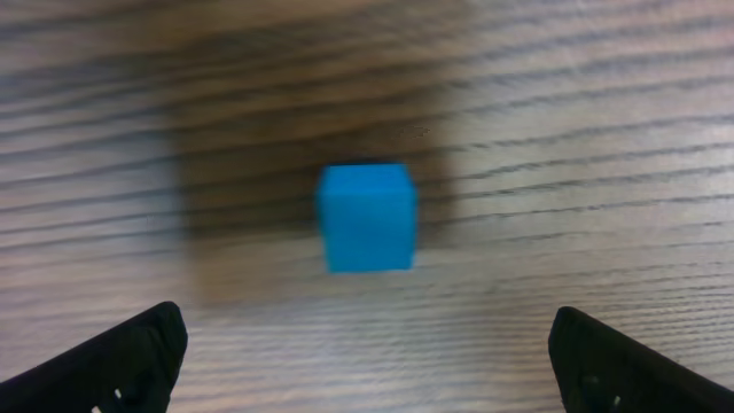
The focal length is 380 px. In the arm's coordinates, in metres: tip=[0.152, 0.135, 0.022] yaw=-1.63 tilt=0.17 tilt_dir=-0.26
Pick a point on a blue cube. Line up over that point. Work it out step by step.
Blue cube: at (367, 218)
Going straight down, the gripper lands at: (364, 258)
Gap right in the image ≈ 0.001 m
Gap up in the image ≈ 0.025 m
Image right, in the arm's axes = (cos(yaw), sin(yaw)) = (cos(-1.63), sin(-1.63)) = (-0.059, -0.998)
Image up, in the arm's axes = (-sin(yaw), cos(yaw)) = (0.998, -0.059)
Move = gap right * image right + gap up * image up = 0.001 * (-0.059, -0.998) + 0.025 * (0.998, -0.059) = (0.025, -0.002) m
Target = tip + move = (0.152, 0.135) + (0.025, -0.002) = (0.177, 0.133) m
Distance to move = sqrt(0.025^2 + (-0.002)^2) = 0.025 m
Lined up before moving (within 0.02 m)? 0.025 >= 0.02, so no
